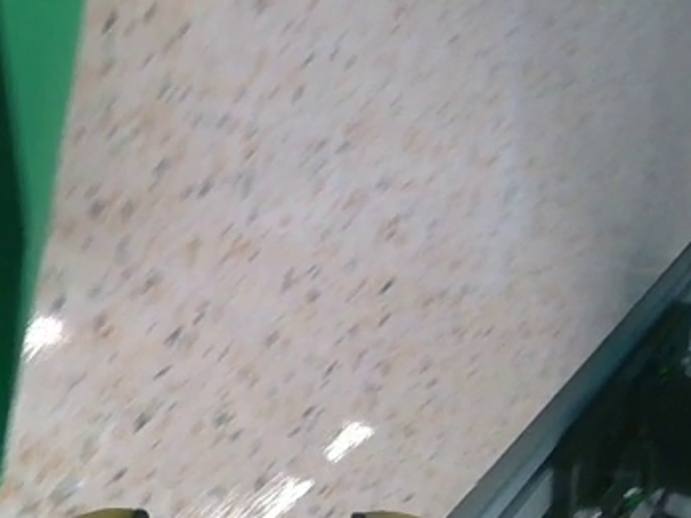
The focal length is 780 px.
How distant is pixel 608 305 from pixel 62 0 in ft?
1.098

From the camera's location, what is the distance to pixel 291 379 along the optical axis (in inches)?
7.33

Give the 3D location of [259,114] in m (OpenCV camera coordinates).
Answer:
(-0.018, -0.030, 0.163)

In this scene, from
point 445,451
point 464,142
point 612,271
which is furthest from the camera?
point 612,271

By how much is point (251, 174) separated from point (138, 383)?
0.050m

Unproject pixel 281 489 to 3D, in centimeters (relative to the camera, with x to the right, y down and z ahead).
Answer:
(-1.6, 5.7, 19.0)

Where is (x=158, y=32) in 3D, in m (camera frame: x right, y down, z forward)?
(-0.034, -0.041, 0.136)

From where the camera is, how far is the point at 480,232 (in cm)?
26.2

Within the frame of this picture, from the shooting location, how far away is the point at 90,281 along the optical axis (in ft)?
0.433

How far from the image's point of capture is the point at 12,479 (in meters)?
0.124

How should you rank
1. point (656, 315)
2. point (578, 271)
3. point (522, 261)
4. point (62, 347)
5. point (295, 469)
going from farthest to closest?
point (656, 315)
point (578, 271)
point (522, 261)
point (295, 469)
point (62, 347)

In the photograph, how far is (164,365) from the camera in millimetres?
150

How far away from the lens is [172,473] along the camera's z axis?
0.515 ft

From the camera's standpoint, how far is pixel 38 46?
0.107m

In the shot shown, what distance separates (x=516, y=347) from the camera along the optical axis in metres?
0.304

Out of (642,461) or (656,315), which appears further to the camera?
(656,315)

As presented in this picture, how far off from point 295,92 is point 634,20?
240 mm

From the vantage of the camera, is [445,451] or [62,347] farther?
[445,451]

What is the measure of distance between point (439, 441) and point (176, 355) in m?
0.132

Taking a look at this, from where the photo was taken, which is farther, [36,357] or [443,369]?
[443,369]

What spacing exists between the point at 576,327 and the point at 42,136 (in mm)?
293

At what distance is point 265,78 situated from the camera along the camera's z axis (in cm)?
16.2

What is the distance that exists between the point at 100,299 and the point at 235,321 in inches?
1.50
